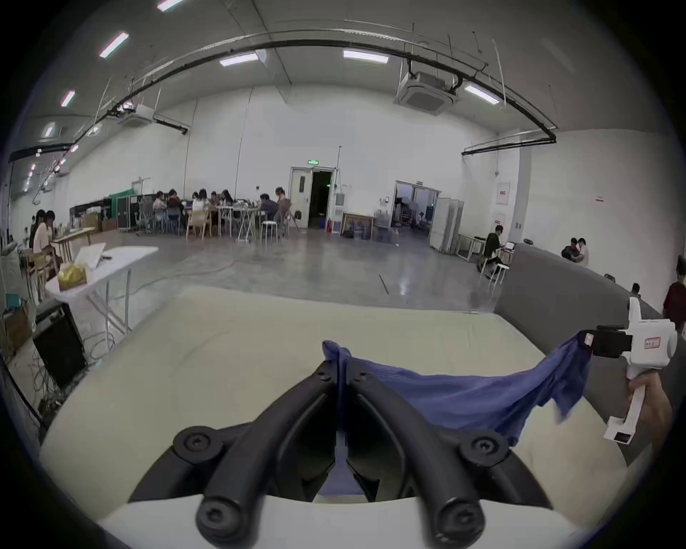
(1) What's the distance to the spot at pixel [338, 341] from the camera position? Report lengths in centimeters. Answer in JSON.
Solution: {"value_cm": 74.7}
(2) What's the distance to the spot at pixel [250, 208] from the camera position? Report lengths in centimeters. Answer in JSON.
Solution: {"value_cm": 419.8}
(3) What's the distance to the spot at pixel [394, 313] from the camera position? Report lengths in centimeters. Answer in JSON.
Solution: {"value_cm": 101.3}
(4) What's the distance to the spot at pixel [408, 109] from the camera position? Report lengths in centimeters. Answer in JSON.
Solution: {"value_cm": 540.4}
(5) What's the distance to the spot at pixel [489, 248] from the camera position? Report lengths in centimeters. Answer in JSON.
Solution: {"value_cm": 405.5}
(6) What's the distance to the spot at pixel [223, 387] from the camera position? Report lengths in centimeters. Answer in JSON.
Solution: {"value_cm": 45.2}
